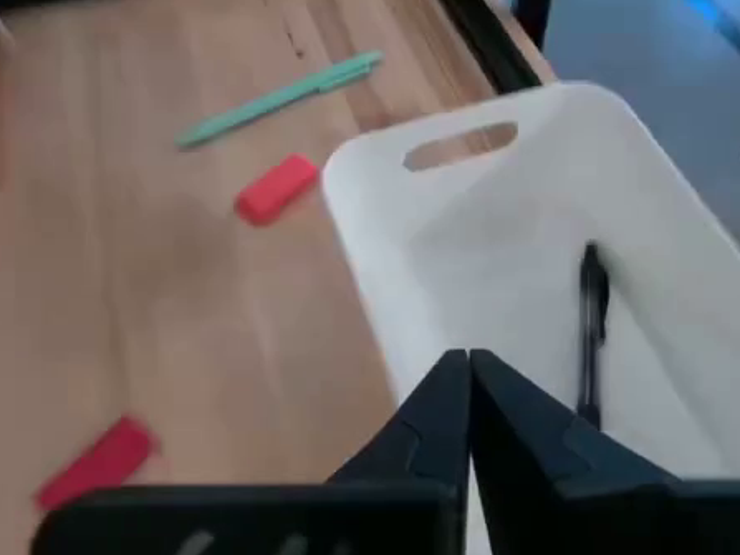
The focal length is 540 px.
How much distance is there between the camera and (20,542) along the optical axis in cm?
23.5

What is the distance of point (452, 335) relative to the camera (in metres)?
0.264

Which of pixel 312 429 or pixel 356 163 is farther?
pixel 312 429

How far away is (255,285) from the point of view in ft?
0.944

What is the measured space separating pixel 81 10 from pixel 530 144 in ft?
1.157

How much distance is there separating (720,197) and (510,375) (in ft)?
4.397

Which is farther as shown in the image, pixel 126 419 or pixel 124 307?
pixel 124 307

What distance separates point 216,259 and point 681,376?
24.1cm

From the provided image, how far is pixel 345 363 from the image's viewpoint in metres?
0.263

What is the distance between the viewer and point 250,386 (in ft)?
0.856

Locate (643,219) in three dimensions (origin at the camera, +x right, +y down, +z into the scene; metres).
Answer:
(0.125, -0.027, 0.233)

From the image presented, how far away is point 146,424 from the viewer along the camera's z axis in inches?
10.07

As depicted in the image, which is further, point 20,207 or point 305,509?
point 20,207

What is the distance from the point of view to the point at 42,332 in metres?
0.283

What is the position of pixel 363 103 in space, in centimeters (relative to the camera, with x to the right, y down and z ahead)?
(-0.3, -11.2, 34.9)

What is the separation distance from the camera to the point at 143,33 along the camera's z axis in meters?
0.394

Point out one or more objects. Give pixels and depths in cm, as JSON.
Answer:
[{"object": "black pen", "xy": [591, 332], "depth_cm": 25.0}, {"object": "white bin", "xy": [677, 229], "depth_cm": 21.3}]

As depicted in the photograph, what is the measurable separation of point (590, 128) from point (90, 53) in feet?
1.113
